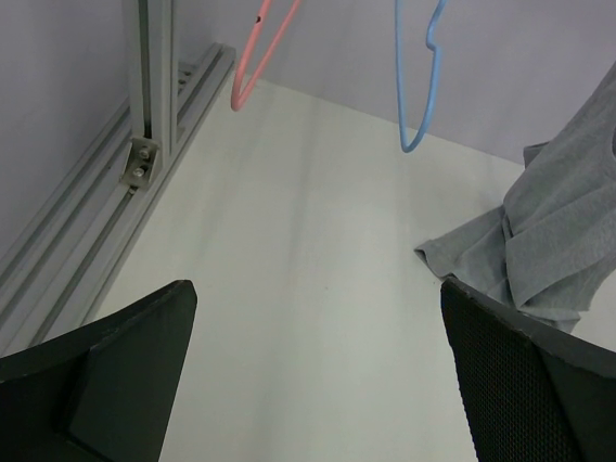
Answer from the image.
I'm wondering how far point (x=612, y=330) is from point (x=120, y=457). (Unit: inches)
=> 27.5 inches.
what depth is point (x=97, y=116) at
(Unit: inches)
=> 23.6 inches.
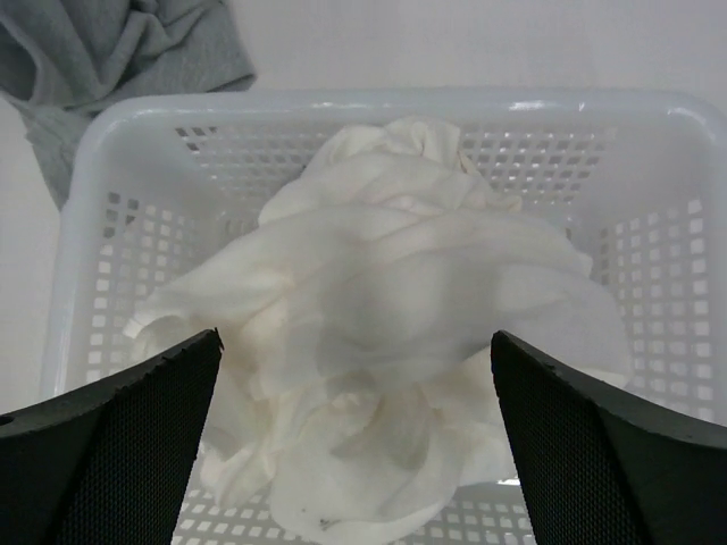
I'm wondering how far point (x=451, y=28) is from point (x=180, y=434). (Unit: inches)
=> 13.8 inches.
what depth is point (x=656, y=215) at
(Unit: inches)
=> 9.9 inches.
